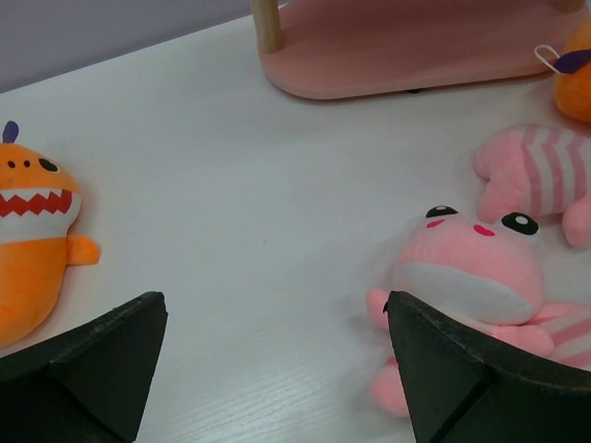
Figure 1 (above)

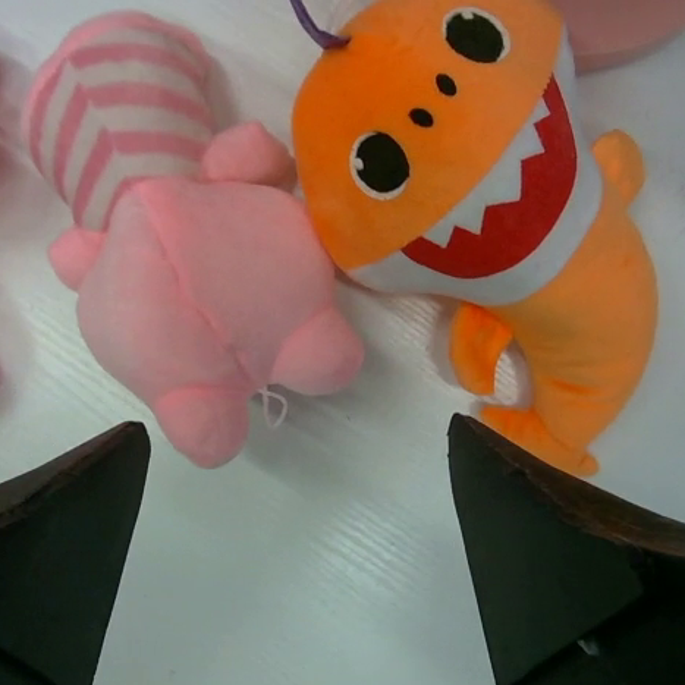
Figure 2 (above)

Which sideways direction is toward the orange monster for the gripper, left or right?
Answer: right
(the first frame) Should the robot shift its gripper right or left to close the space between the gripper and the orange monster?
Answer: left
